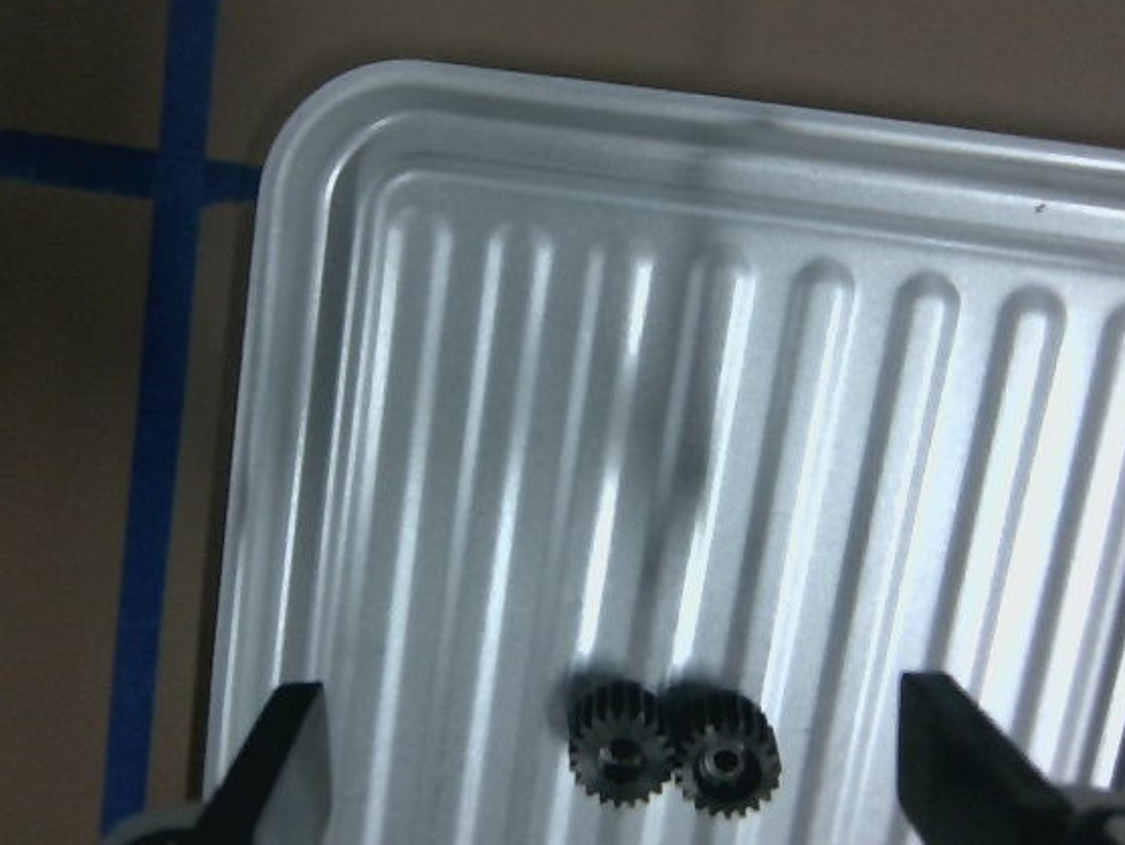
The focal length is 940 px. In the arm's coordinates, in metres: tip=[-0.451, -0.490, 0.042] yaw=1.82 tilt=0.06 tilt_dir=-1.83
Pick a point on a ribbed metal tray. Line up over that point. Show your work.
Ribbed metal tray: pixel (657, 389)
Spot straight below the gripper: (603, 619)
Gap right in the picture ≈ 0.011 m
Gap up in the picture ≈ 0.049 m
Picture right, in the arm's axes = (cos(yaw), sin(yaw)) = (cos(1.82), sin(1.82)) = (-0.247, 0.969)
Picture up, in the arm's axes = (-sin(yaw), cos(yaw)) = (-0.969, -0.247)
Move = gap right · picture right + gap up · picture up = 0.011 · (-0.247, 0.969) + 0.049 · (-0.969, -0.247) = (-0.050, -0.001) m
New position = tip + move = (-0.451, -0.490) + (-0.050, -0.001) = (-0.501, -0.491) m
Length of the move = √((-0.050)² + (-0.001)²) = 0.050 m
Lined up already (within 0.02 m)? 0.050 ≥ 0.02, so no
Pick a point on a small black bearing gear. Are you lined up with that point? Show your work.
Small black bearing gear: pixel (621, 748)
Spot straight below the gripper: (603, 619)
Gap right in the picture ≈ 0.003 m
Gap up in the picture ≈ -0.025 m
Picture right, in the arm's axes = (cos(yaw), sin(yaw)) = (cos(1.82), sin(1.82)) = (-0.247, 0.969)
Picture up, in the arm's axes = (-sin(yaw), cos(yaw)) = (-0.969, -0.247)
Move = gap right · picture right + gap up · picture up = 0.003 · (-0.247, 0.969) + (-0.025) · (-0.969, -0.247) = (0.023, 0.009) m
New position = tip + move = (-0.451, -0.490) + (0.023, 0.009) = (-0.428, -0.481) m
Length of the move = √(0.023² + 0.009²) = 0.025 m
Lined up (within 0.02 m)? 0.025 ≥ 0.02, so no
